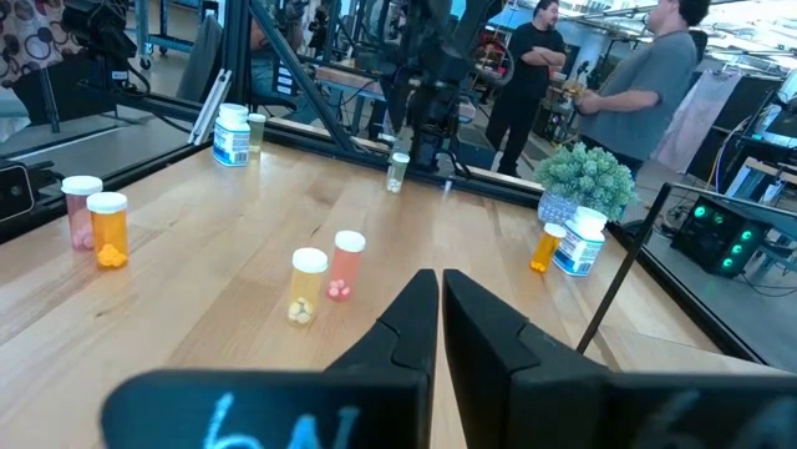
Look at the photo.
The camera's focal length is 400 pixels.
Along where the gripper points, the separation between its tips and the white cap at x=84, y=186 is 8.7 inches.
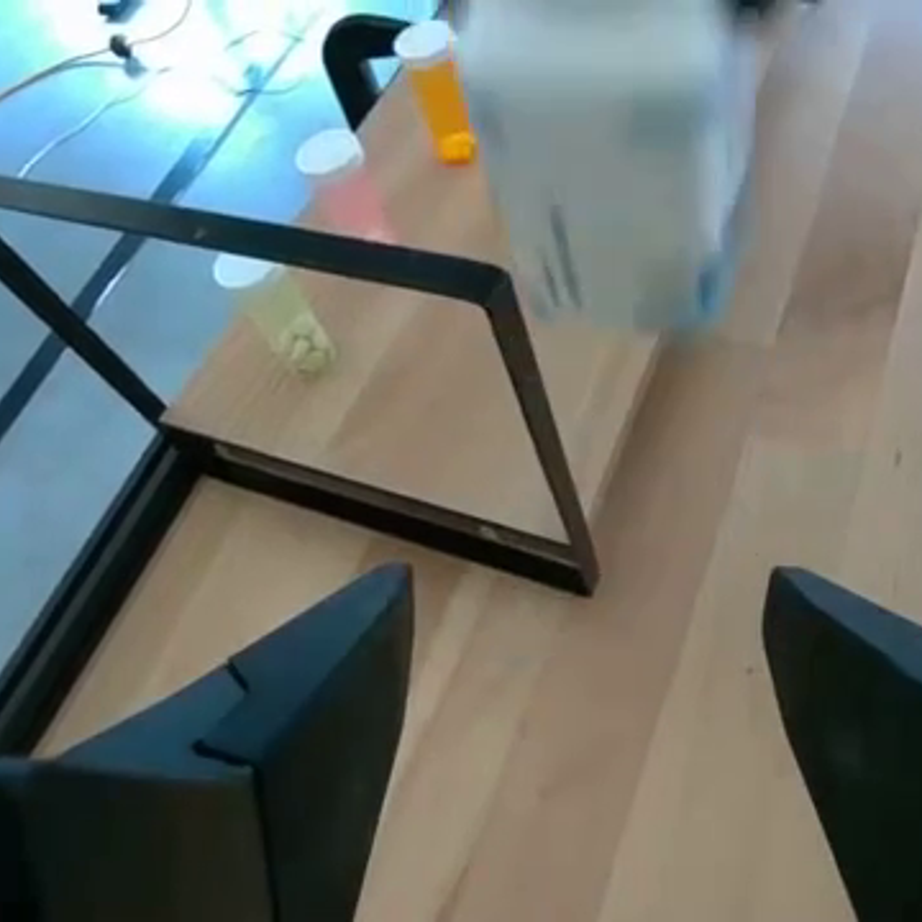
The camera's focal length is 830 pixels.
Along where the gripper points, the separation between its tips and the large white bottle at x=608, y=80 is 0.8 inches.
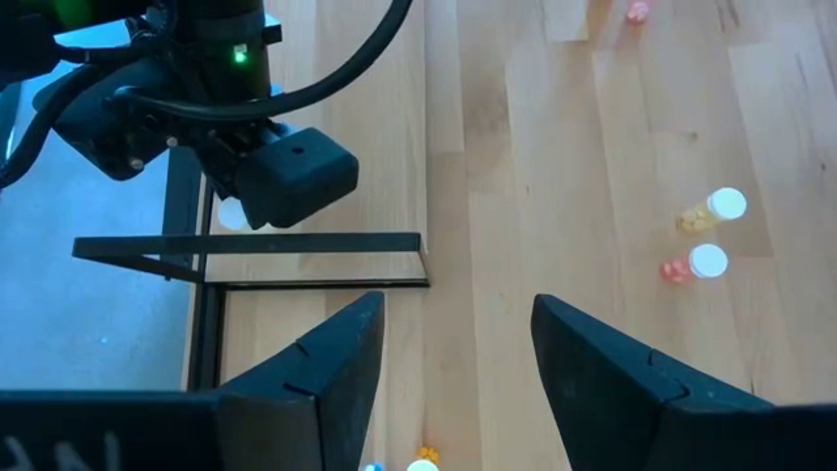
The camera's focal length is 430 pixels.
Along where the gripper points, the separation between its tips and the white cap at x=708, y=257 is 8.8 inches.
